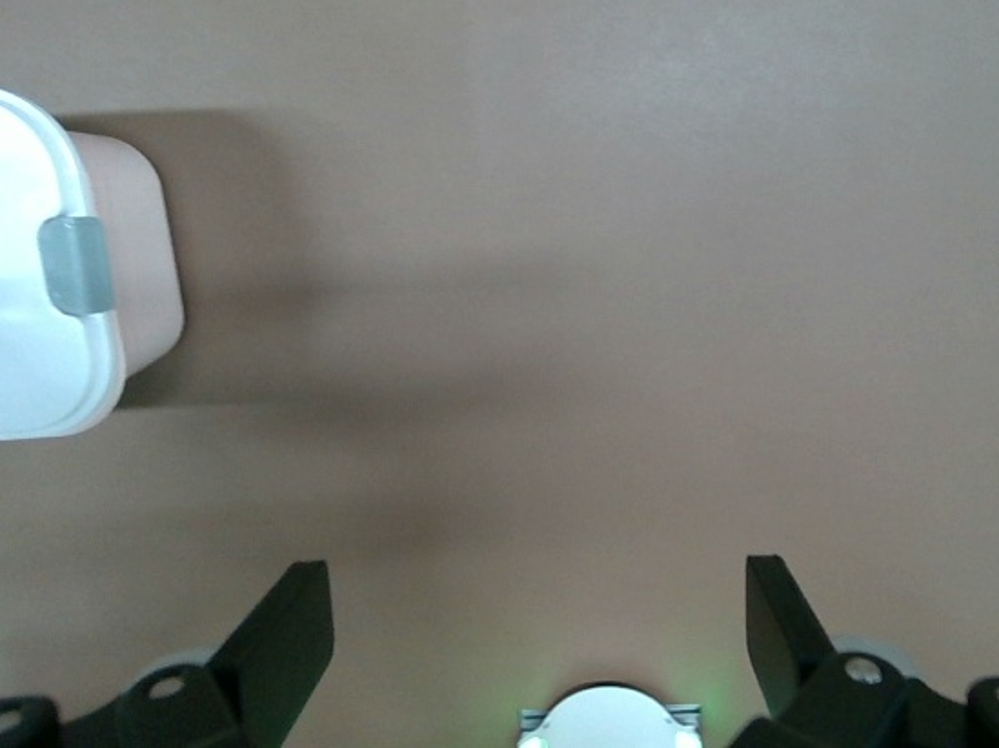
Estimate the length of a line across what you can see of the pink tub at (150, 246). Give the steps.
Real size ≈ 21.2 cm
Opposite edges: (91, 135), (91, 424)
Size in pixels = 424 − 135 = 289 px
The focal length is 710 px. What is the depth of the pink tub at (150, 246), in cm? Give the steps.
Distance from the camera = focal length × real size / size in pixels = 710 × 21.2 / 289 = 52.1 cm
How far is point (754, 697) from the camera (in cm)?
71.9
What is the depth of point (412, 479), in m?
0.67
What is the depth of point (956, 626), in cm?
70.0
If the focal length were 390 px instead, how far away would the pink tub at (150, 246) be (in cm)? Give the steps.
Distance from the camera = focal length × real size / size in pixels = 390 × 21.2 / 289 = 28.6 cm
